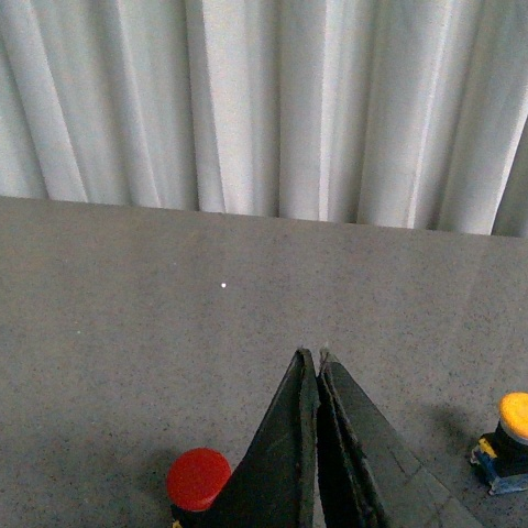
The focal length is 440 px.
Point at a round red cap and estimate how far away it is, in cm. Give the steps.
Pixel: (197, 479)
Opposite edges: (176, 506), (215, 450)
Span in the image = √((215 - 176)² + (506 - 450)²) = 68 px
Real span ≈ 3.8 cm
Depth = focal length × real span / span in the image = 440 × 3.8 / 68 = 24.6 cm
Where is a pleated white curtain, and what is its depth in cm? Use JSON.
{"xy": [274, 100], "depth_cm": 65.2}
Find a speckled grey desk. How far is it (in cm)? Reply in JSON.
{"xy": [86, 319], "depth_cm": 49.7}
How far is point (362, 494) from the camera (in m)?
0.064
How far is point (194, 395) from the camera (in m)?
0.400
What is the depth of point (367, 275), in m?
0.583
